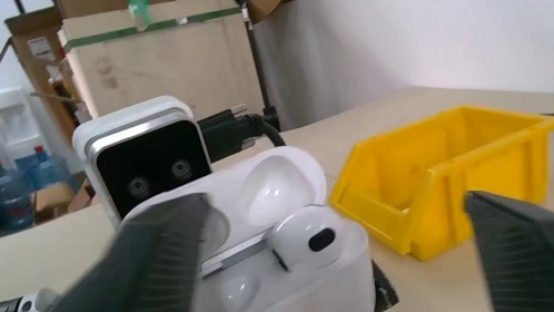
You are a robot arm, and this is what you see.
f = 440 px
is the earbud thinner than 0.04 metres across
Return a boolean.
True
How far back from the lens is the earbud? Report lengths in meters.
About 0.112 metres
